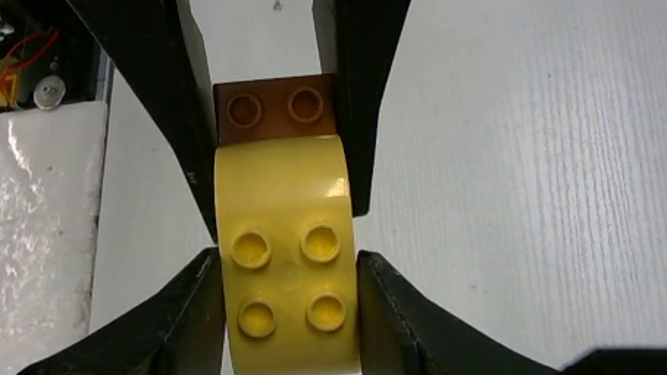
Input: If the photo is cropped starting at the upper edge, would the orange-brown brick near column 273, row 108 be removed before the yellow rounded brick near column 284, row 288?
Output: Yes.
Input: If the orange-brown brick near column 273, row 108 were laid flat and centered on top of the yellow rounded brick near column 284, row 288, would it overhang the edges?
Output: No.
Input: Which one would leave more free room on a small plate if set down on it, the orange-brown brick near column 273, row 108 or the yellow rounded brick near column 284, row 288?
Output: The orange-brown brick.
